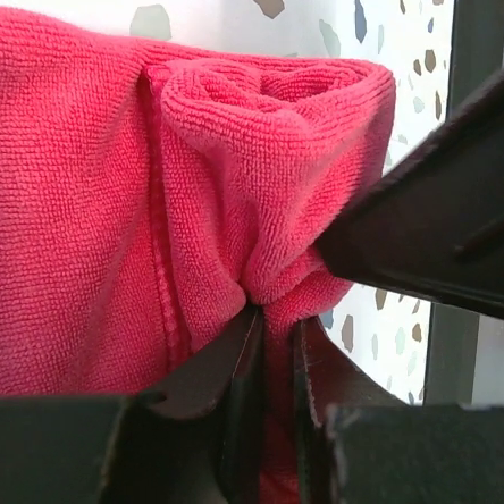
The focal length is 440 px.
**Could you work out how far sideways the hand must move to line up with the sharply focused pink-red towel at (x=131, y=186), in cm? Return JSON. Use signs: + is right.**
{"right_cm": -3.4}

